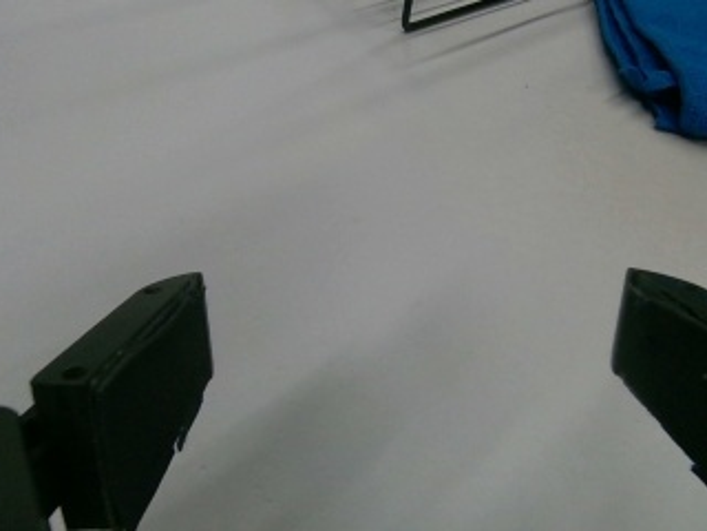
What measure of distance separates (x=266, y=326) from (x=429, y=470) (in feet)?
0.212

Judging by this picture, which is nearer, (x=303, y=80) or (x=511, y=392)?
(x=511, y=392)

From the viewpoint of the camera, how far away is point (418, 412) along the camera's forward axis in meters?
0.140

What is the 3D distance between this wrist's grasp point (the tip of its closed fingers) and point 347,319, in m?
0.047

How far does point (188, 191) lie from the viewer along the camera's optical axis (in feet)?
0.599

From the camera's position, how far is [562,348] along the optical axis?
157mm

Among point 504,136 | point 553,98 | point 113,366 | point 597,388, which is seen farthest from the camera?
point 553,98

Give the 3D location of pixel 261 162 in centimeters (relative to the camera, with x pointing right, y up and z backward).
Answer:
(-3.7, 4.2, -19.5)

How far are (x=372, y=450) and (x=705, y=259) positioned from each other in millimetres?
154

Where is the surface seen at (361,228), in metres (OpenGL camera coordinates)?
(0.003, 0.014, -0.179)

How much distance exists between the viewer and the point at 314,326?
0.154 meters

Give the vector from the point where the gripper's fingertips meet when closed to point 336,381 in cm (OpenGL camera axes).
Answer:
(-1.7, -2.7, -3.1)

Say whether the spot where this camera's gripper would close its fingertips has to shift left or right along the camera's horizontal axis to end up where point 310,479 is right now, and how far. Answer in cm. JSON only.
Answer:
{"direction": "left", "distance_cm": 2.3}

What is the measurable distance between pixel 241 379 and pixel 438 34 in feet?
0.726

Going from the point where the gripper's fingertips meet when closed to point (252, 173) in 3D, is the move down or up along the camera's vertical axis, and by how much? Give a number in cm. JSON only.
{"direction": "up", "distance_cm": 4.4}

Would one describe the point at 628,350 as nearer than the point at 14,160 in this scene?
Yes

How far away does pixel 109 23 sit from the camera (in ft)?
0.798

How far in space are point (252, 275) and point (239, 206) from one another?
32mm

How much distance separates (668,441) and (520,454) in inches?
1.87

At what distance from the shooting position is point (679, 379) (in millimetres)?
76

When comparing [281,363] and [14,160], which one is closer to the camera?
[281,363]

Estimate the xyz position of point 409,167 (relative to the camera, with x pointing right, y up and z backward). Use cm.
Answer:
(2.4, 4.1, -20.1)

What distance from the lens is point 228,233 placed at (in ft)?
0.567

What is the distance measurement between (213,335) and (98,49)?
16.8 cm

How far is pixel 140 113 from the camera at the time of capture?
0.673ft

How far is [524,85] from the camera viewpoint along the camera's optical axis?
0.805 feet

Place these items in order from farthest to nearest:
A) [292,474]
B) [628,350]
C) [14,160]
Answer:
[14,160]
[292,474]
[628,350]
